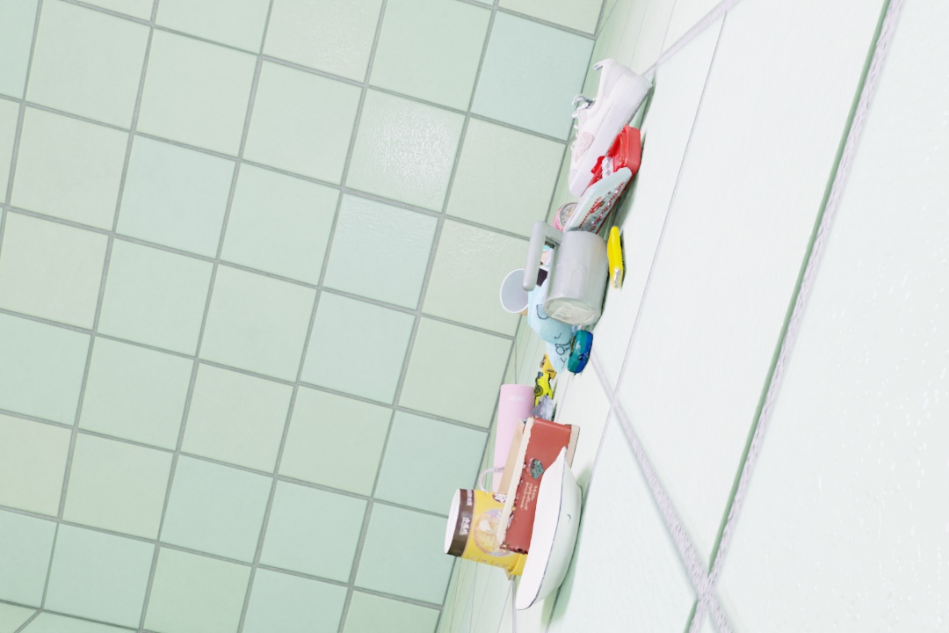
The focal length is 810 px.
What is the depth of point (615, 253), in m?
1.010
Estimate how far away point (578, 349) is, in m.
1.087
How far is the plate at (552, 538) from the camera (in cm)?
87.5
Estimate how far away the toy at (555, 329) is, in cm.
116.2
